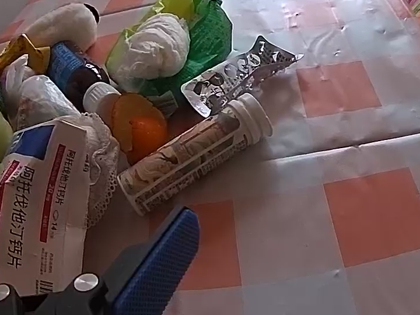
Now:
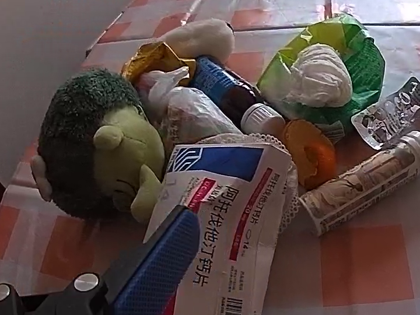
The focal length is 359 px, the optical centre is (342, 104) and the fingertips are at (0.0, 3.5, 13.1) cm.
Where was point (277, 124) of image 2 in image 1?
[111, 101]
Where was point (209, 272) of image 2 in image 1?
[21, 254]
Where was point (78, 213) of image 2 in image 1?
out of view
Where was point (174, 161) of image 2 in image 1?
[8, 148]
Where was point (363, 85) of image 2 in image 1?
[203, 50]
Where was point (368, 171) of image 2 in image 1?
[185, 141]
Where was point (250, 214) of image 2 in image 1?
[54, 194]
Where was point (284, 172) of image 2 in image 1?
[83, 149]
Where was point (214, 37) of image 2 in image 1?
[72, 21]
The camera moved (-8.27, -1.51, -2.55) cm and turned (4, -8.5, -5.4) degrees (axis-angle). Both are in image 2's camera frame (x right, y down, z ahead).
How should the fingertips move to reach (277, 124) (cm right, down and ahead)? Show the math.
Match in image 1: (111, 101)
Lens distortion: too large to triangulate
Depth by eye: about 26.8 cm
Right of the camera = (x - centre x) * depth / focal length = (277 - 342) * 26.8 / 359 = -4.9 cm
Down from the camera = (y - centre y) * depth / focal length = (124 - 104) * 26.8 / 359 = 1.5 cm
From the fingertips = (right, down, depth) - fingertips = (-4.9, 1.5, 26.8) - (0.0, 3.5, 13.1) = (-4.9, -2.0, 13.7) cm
Between the fingers? no
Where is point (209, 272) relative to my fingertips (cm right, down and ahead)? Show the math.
Match in image 1: (21, 254)
Lens distortion: too large to triangulate
Depth by eye: about 15.7 cm
Right of the camera: about -6.7 cm
Down from the camera: about 8.5 cm
From the fingertips = (right, down, depth) - fingertips = (-6.7, 8.5, 15.7) - (0.0, 3.5, 13.1) = (-6.7, 5.0, 2.6) cm
Between the fingers? no
